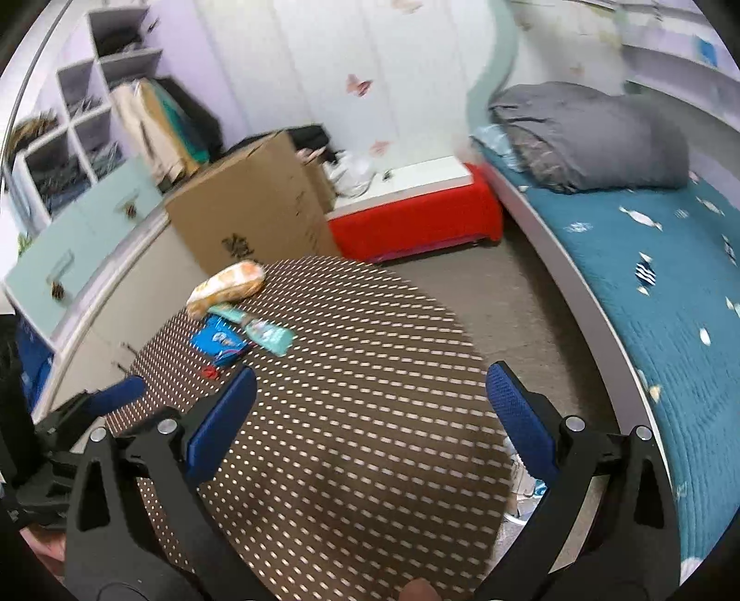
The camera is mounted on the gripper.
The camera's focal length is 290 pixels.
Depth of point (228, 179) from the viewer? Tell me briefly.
Estimated at 75.1 centimeters.
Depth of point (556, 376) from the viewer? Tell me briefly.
Estimated at 79.0 centimeters.
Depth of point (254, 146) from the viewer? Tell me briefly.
Estimated at 82.3 centimeters.
